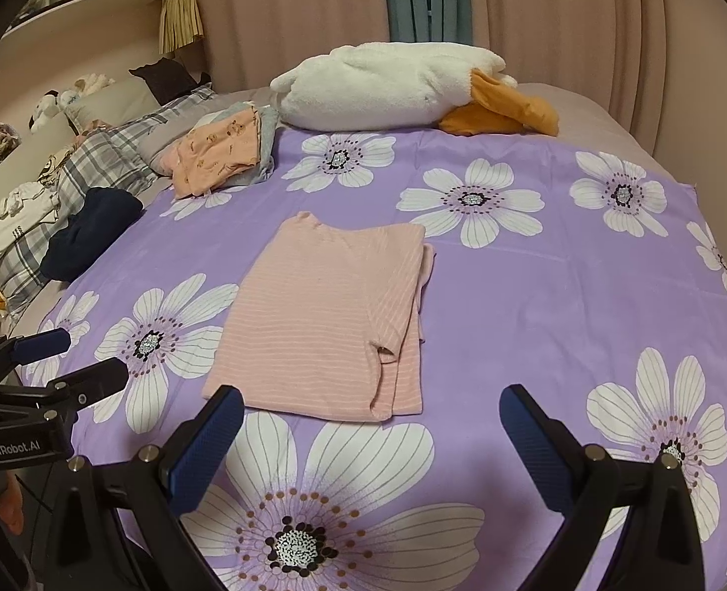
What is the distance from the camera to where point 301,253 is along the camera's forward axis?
354 mm

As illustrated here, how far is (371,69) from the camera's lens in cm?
48.7

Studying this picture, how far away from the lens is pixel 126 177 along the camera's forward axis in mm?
746

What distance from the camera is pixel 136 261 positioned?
1.585 ft

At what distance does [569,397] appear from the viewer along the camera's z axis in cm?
21.5

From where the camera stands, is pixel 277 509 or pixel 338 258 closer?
pixel 277 509

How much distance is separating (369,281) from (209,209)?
457mm

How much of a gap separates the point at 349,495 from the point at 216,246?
0.425m

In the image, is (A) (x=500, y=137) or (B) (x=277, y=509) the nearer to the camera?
(B) (x=277, y=509)

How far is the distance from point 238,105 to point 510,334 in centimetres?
78.1

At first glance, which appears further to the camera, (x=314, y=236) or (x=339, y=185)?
(x=339, y=185)

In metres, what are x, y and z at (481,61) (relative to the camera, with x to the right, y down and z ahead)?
(0.232, -0.476, 0.451)

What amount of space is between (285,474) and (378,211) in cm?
38.6

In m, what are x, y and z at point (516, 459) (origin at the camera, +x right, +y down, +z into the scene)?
(0.118, 0.127, 0.191)

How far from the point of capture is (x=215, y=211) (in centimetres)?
56.1

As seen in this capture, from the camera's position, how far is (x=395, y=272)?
306 millimetres

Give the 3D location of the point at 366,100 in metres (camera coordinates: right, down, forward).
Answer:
(0.002, -0.387, 0.522)

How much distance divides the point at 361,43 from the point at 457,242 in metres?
1.231

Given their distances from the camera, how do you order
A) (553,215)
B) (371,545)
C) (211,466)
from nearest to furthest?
(211,466)
(371,545)
(553,215)

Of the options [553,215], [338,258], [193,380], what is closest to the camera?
[193,380]

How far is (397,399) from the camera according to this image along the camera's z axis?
0.241 m

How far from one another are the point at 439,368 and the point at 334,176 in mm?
459

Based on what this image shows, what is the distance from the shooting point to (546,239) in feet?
1.225
